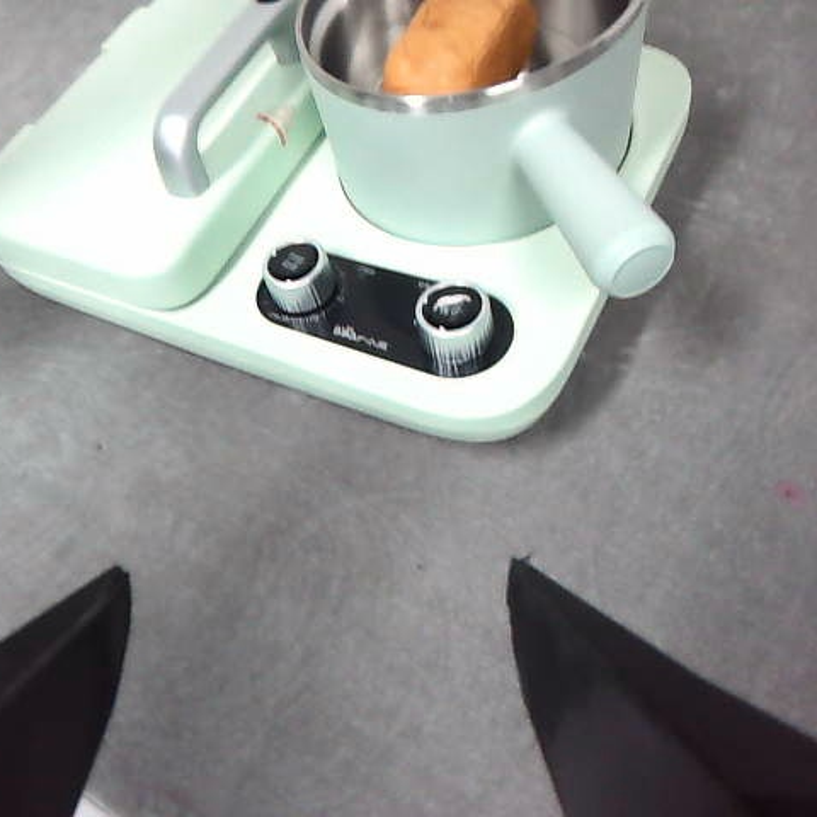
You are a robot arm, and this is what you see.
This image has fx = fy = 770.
Per the wrist feed, pointing the jaws at the steamer at <472, 138> needs a move up.
The gap between the jaw tips and the orange-brown potato at <463, 41> is about 11.4 inches.
The estimated depth of the steamer at <472, 138> from the camera is 12.5 inches.
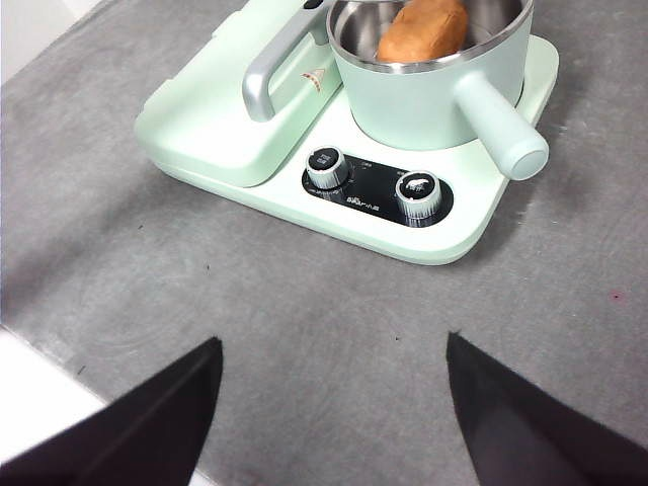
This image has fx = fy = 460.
Per the wrist feed, pointing the jaws at the orange-brown potato at <423, 28> needs a move up.
The estimated depth of the orange-brown potato at <423, 28> from the camera is 13.4 inches.
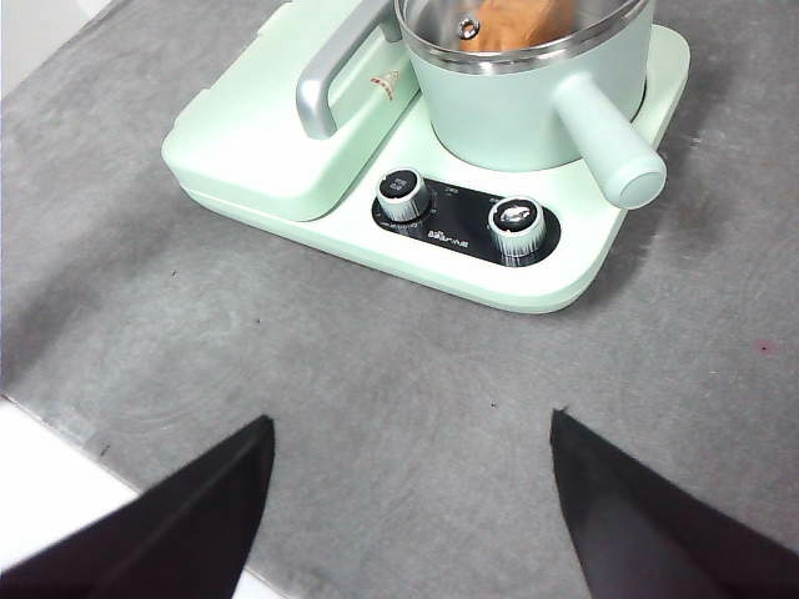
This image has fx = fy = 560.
Per the wrist feed, pointing the jaws at the orange potato at <518, 19> needs a move up.
The estimated depth of the orange potato at <518, 19> from the camera is 13.2 inches.
